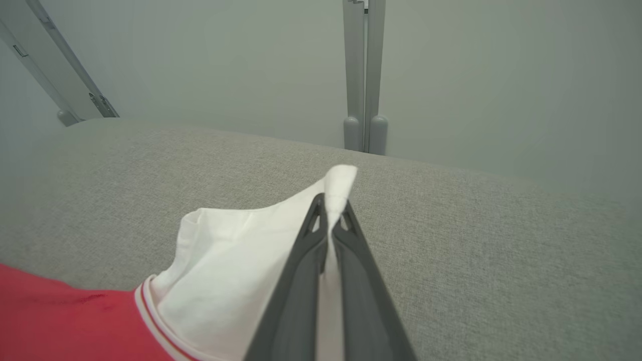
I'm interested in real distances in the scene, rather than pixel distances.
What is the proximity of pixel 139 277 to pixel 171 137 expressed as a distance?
0.25m

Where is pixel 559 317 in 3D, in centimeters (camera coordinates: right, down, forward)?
(15.5, 9.1, 15.0)

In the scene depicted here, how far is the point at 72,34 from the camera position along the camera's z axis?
75.7 centimetres

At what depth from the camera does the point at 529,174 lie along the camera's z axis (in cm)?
53.3

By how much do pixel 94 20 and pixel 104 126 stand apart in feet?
1.69

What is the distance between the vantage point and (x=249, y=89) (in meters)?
0.66

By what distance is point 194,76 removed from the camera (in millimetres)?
698

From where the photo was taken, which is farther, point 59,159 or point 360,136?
point 360,136

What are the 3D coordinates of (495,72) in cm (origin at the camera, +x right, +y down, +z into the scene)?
(31.9, -19.0, 43.7)

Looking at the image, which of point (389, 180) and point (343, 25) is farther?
point (343, 25)

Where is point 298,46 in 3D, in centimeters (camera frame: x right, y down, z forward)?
(-4.7, -28.5, 53.0)

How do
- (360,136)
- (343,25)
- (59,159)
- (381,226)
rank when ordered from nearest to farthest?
(381,226) → (59,159) → (343,25) → (360,136)

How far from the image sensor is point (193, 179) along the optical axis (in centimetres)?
28.3

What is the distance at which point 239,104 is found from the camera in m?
0.70

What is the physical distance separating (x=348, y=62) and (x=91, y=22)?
2.609 feet

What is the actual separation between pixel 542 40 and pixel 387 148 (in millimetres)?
353

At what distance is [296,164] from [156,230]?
0.16 meters

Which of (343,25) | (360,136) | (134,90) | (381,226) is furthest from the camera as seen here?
(134,90)

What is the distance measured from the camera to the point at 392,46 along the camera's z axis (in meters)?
0.47

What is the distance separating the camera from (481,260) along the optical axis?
0.18 meters

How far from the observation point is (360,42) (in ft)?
1.59

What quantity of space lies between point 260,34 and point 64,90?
2.790ft

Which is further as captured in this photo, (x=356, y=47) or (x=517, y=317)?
(x=356, y=47)
